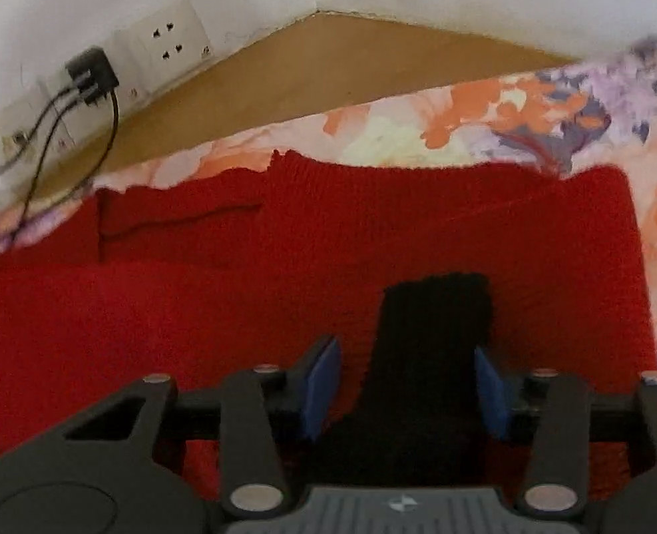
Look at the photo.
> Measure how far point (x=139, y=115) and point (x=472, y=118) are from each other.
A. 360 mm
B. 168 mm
A. 360 mm
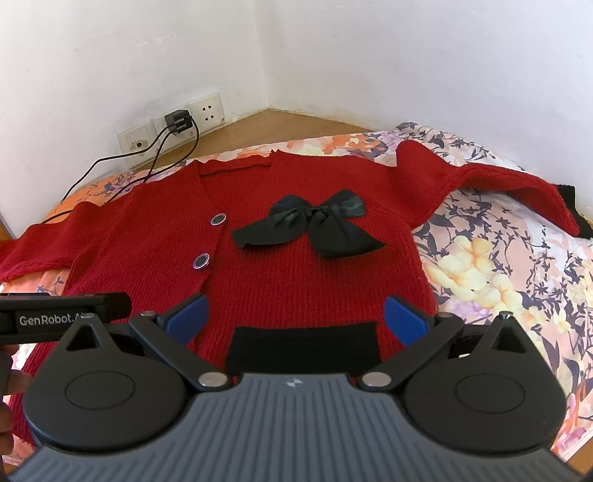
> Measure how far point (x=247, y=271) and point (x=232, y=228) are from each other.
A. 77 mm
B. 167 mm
A. 77 mm
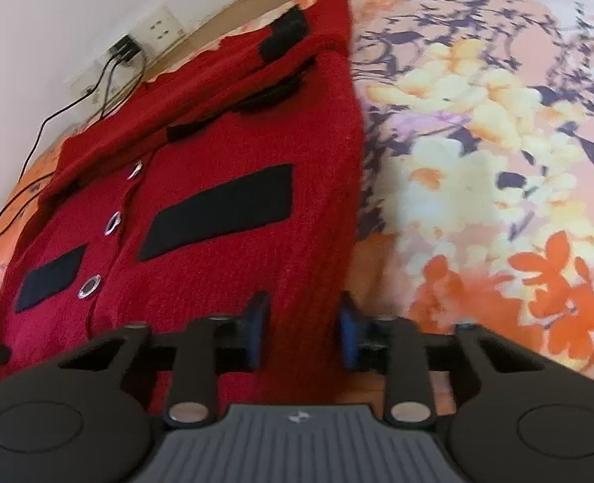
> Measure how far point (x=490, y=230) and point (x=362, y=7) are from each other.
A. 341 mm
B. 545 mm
A. 341 mm
